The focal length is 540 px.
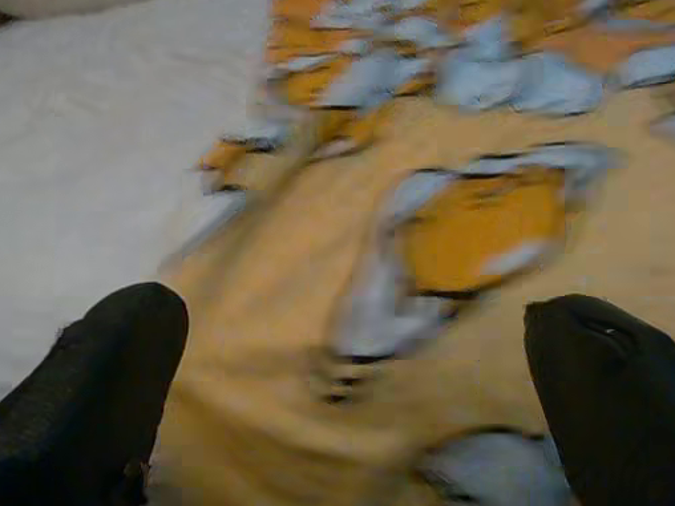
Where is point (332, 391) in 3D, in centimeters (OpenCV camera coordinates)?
(-0.3, 9.6, 36.9)

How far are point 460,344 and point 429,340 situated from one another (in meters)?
0.020

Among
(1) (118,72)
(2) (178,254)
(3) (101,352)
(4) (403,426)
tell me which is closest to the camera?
(3) (101,352)

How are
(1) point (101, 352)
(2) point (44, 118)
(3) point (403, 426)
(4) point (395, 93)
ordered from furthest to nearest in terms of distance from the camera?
1. (2) point (44, 118)
2. (4) point (395, 93)
3. (3) point (403, 426)
4. (1) point (101, 352)

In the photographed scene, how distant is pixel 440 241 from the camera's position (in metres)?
0.407

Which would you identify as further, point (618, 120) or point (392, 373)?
point (618, 120)

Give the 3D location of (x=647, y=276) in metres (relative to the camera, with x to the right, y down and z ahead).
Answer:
(0.203, 0.016, 0.363)

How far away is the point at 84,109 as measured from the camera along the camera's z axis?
2.490 feet

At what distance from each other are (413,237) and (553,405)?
1.064 feet

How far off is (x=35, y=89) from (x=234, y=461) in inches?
29.73

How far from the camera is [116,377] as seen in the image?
0.070 metres

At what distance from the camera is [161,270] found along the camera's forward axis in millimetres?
441

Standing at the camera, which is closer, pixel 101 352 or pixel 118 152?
pixel 101 352

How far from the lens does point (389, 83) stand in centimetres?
60.9

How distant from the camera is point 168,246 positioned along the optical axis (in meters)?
0.463

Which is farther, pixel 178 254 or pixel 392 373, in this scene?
pixel 178 254

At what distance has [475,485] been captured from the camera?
14.37 inches

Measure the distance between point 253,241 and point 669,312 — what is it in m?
0.290

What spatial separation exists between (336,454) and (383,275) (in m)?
0.132

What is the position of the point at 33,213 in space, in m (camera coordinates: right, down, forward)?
(-0.308, -0.040, 0.538)

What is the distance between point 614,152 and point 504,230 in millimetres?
131

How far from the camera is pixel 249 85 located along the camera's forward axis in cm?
72.0

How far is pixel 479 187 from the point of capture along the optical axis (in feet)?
1.442
